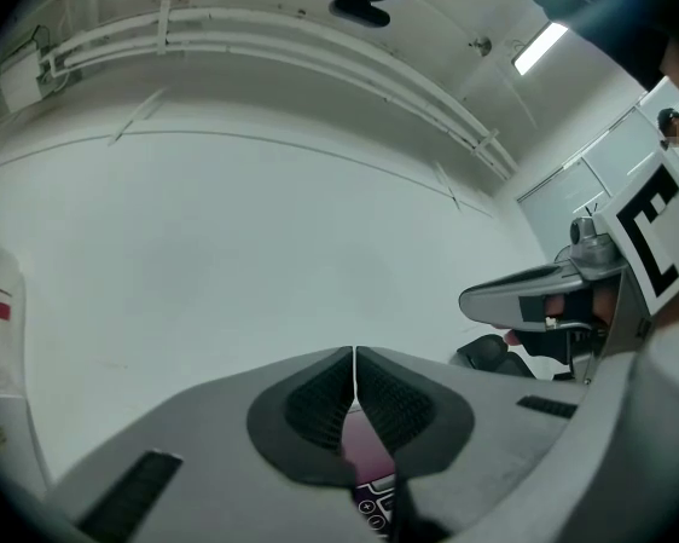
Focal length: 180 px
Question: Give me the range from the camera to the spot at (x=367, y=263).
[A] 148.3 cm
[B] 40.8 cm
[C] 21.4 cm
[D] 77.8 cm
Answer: [D]

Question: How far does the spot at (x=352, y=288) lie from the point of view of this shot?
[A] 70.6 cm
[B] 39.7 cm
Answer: [A]

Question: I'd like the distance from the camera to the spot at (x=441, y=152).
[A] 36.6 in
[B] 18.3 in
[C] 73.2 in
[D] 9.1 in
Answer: [C]

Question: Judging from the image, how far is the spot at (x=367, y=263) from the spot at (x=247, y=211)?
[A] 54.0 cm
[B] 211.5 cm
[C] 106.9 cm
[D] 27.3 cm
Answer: [A]

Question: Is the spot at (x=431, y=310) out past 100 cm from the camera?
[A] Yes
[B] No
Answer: [B]

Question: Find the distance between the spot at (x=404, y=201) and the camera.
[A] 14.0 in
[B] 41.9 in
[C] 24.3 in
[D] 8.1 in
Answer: [B]

